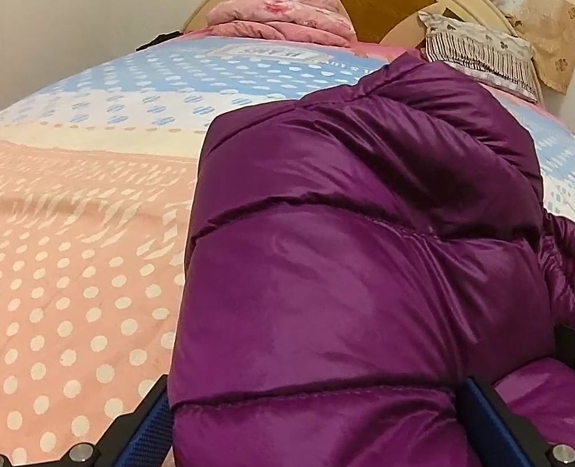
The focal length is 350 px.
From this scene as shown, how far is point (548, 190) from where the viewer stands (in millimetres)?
420

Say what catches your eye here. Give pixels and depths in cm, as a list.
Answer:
- bedspread (29, 284): 18.3 cm

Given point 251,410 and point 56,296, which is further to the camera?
point 56,296

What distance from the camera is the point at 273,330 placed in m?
0.082

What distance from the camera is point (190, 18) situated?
1660mm

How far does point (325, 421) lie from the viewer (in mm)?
67

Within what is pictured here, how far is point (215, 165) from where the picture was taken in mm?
132

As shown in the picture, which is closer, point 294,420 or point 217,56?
point 294,420

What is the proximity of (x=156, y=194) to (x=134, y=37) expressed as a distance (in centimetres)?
213.2

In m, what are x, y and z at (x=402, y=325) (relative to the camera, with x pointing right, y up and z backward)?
(0.030, -0.024, -0.087)

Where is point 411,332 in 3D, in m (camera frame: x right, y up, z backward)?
(0.032, -0.026, -0.086)

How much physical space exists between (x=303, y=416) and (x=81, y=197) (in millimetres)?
269

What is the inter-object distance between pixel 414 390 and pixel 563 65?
2096 millimetres

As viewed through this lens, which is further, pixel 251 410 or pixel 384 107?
pixel 384 107

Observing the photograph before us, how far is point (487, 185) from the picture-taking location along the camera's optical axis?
0.114 m

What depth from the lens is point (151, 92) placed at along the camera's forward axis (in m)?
0.519

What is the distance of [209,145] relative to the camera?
15.0 centimetres
